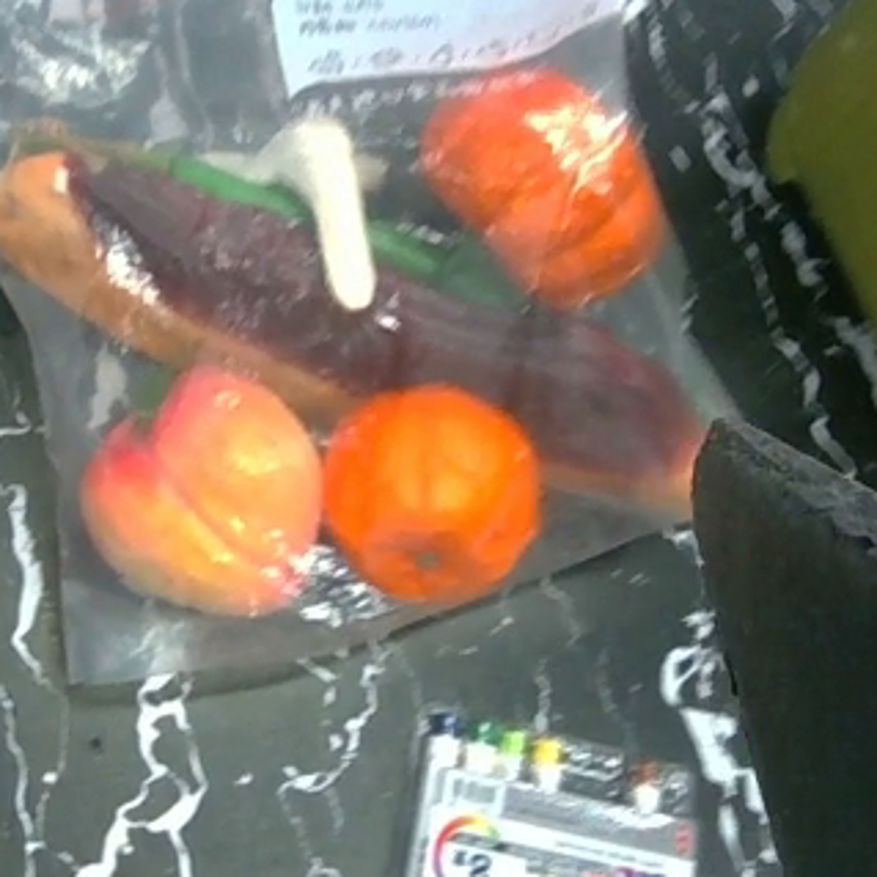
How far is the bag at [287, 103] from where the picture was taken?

14.4 in or so.

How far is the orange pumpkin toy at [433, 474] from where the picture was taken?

14.2 in or so.

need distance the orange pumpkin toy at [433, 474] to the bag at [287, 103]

Somewhere around 4.8 in.

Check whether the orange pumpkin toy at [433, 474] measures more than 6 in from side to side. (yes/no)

no

